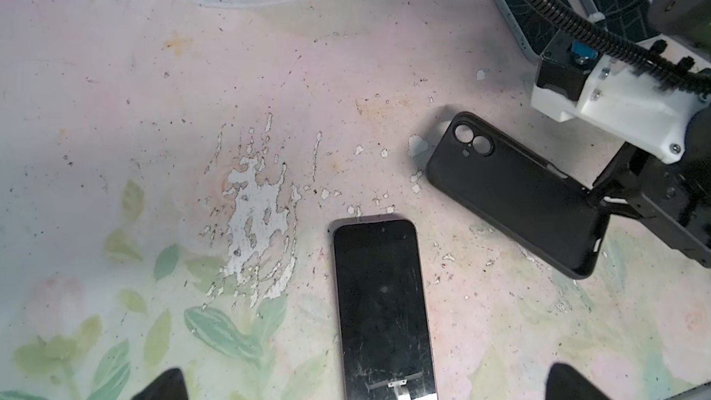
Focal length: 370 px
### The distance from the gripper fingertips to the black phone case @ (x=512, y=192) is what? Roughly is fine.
roughly 26 centimeters

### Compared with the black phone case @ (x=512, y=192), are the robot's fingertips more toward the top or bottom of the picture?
bottom

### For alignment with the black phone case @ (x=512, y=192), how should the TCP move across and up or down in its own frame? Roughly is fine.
right 13 centimeters, down 7 centimeters

